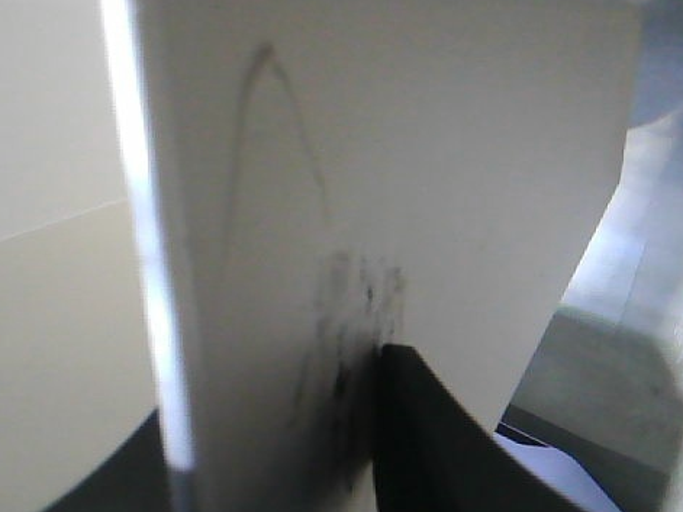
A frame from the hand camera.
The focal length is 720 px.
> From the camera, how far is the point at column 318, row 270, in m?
about 0.099 m
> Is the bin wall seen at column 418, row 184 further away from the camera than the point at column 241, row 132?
yes
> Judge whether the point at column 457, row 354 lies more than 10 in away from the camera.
no
